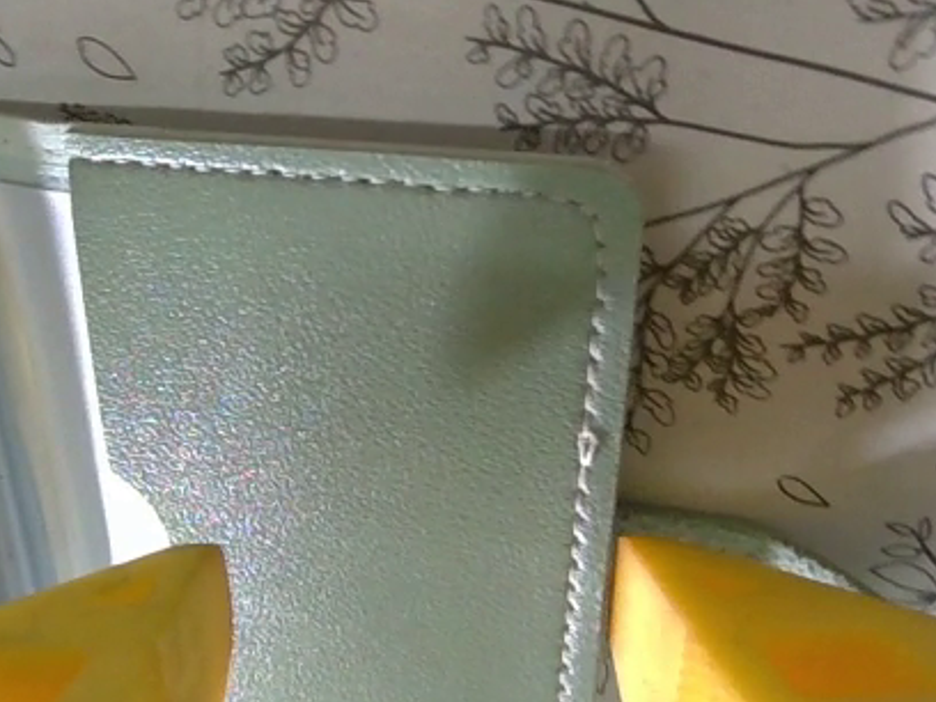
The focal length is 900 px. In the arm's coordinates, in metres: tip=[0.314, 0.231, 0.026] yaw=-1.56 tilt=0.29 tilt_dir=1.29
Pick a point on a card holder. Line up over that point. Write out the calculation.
Card holder: at (361, 347)
Going straight down, the gripper lands at: (442, 528)
Error right in the picture ≈ -0.009 m
Error up in the picture ≈ 0.022 m
Picture right, in the arm's axes = (cos(yaw), sin(yaw)) = (cos(-1.56), sin(-1.56)) = (0.011, -1.000)
Picture up, in the arm's axes = (-sin(yaw), cos(yaw)) = (1.000, 0.011)
Move = error right × picture right + error up × picture up = -0.009 × (0.011, -1.000) + 0.022 × (1.000, 0.011) = (0.022, 0.009) m
New position = tip + move = (0.314, 0.231) + (0.022, 0.009) = (0.336, 0.240) m
Distance to move = √(0.022² + 0.009²) = 0.024 m
Already lined up (within 0.02 m)? 0.024 ≥ 0.02, so no
